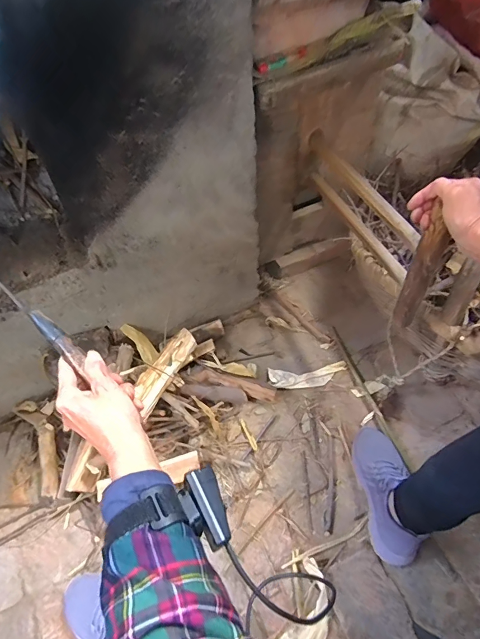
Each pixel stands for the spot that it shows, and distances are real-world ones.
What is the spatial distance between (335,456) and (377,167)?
2.292 feet

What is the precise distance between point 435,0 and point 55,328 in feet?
3.13

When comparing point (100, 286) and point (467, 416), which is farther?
point (467, 416)

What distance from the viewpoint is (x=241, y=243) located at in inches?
31.45

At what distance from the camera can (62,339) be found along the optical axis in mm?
454

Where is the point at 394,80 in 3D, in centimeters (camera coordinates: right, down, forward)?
(33.9, -52.4, 85.8)

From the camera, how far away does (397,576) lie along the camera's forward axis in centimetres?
70.4

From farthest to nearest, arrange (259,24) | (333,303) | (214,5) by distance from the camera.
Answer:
1. (333,303)
2. (259,24)
3. (214,5)

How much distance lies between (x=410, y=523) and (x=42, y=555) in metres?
0.67

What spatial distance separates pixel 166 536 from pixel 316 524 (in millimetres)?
532

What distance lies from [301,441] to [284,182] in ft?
1.84

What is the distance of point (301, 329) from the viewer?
0.98 meters

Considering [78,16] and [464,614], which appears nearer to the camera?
[78,16]

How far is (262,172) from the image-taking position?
0.80 metres

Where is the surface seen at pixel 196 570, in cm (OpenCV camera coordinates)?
(-3.3, 18.9, 29.5)

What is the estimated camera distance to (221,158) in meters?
0.64

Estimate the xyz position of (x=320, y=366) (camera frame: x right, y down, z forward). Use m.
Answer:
(0.192, 0.112, 0.929)

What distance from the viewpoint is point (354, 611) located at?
66.7 centimetres

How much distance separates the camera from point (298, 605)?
678mm

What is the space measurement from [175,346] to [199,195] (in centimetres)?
32.5

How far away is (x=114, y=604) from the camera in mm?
275

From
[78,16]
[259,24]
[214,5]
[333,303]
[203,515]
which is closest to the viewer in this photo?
[203,515]

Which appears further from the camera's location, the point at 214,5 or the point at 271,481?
the point at 271,481
